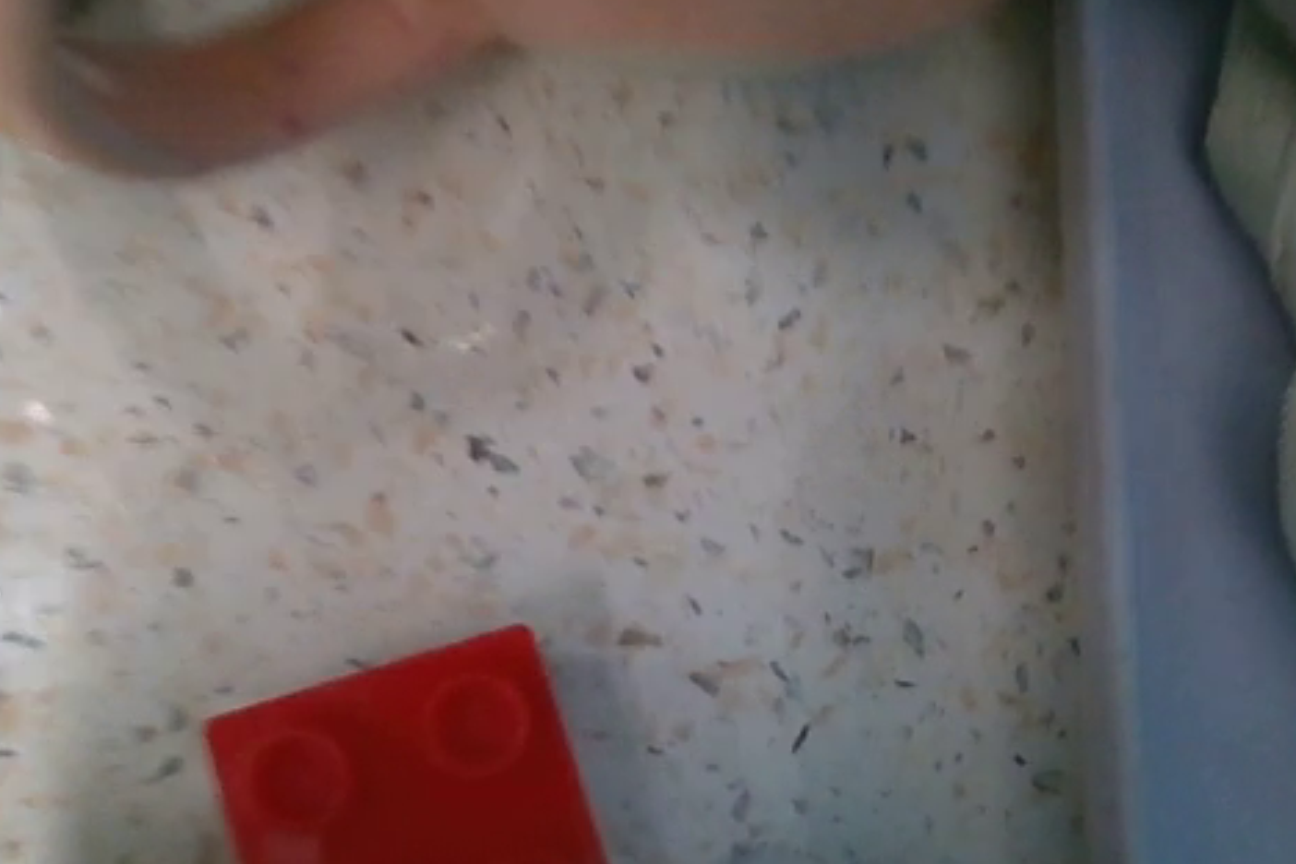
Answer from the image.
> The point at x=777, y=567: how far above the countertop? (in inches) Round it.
~0 in
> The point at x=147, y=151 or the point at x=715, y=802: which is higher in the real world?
The point at x=147, y=151
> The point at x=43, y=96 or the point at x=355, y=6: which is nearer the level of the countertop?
The point at x=355, y=6
